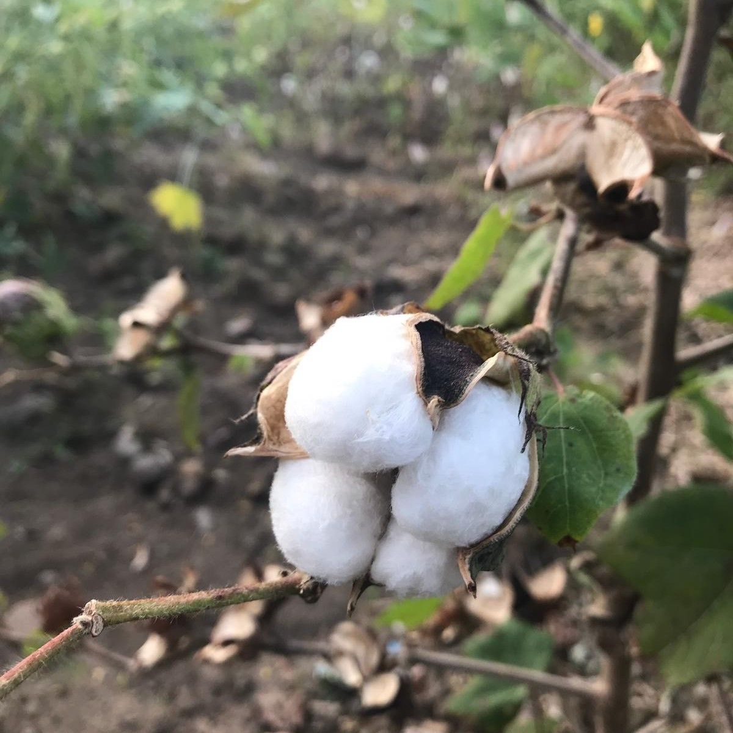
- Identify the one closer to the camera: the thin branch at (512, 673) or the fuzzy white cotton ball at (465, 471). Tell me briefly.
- Looks like the fuzzy white cotton ball.
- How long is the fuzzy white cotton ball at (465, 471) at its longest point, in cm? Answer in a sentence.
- It measures roughly 3.7 cm.
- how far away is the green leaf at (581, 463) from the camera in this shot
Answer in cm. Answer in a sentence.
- I'd estimate 26.7 cm.
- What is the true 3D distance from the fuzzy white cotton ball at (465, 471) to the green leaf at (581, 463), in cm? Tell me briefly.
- About 5.4 cm apart.
